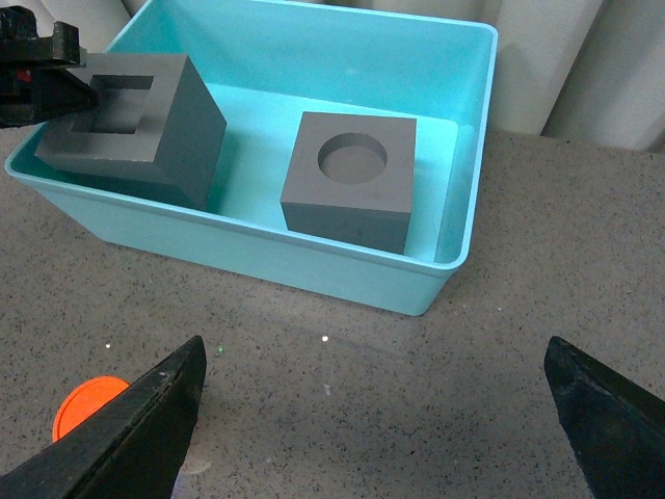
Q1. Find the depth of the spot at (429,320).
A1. 321mm

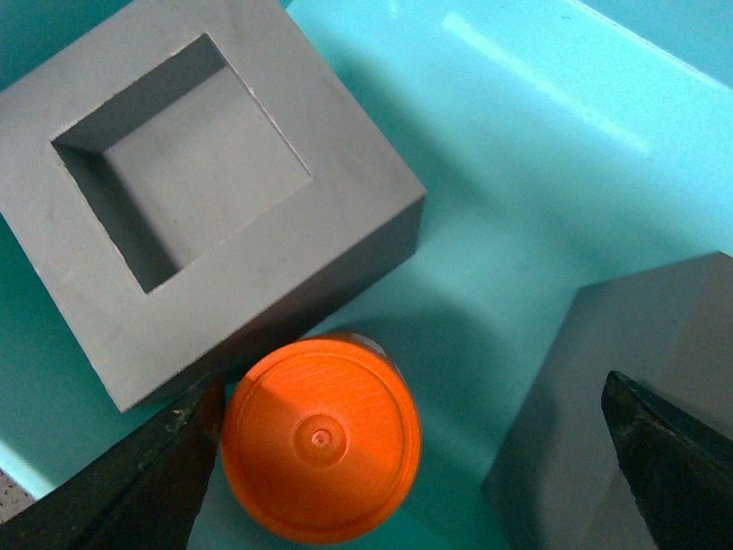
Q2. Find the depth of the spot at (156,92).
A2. 125mm

